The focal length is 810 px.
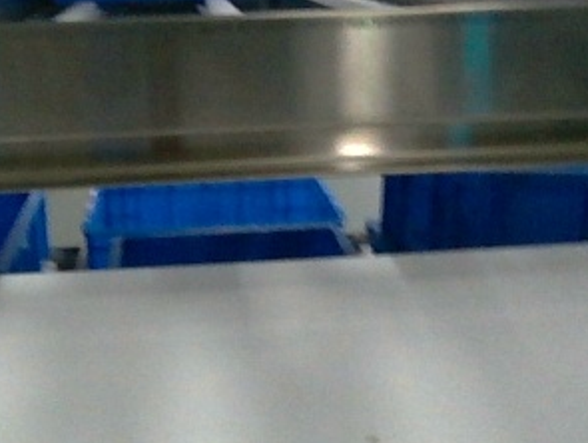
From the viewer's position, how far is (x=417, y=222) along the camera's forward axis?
3.197 feet

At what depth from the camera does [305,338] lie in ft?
1.576

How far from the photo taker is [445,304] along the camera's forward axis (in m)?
0.515

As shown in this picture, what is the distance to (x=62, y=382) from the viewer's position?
436mm

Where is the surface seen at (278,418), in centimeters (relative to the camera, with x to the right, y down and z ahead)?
(-0.9, 10.0, 42.0)

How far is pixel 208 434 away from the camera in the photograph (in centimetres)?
40.8

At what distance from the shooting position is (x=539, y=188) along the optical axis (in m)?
0.854

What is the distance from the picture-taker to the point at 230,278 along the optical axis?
1.745ft

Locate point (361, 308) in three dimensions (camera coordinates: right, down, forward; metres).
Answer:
(0.040, 0.053, 0.510)

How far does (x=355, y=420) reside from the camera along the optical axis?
16.60 inches

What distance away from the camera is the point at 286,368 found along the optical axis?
455 mm

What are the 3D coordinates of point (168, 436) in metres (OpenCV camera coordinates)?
(-0.063, 0.107, 0.405)
